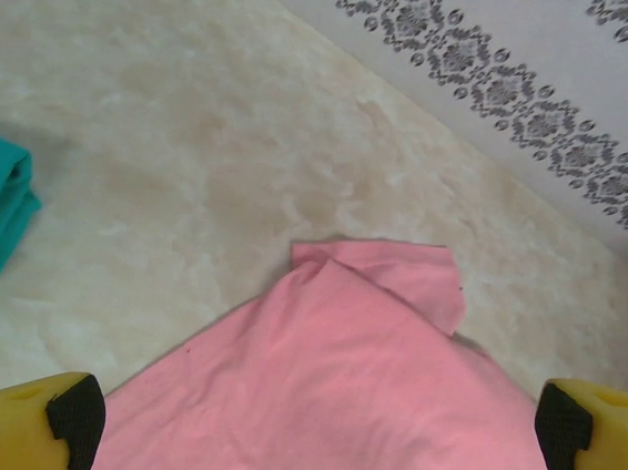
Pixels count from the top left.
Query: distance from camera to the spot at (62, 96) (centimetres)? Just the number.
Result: 31
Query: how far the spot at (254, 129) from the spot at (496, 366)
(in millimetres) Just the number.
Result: 294
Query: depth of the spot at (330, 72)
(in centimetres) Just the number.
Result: 44
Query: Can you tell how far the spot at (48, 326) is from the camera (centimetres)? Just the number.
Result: 25
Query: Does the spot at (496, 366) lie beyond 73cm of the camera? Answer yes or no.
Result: No.
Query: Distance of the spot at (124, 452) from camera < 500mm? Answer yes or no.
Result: Yes.
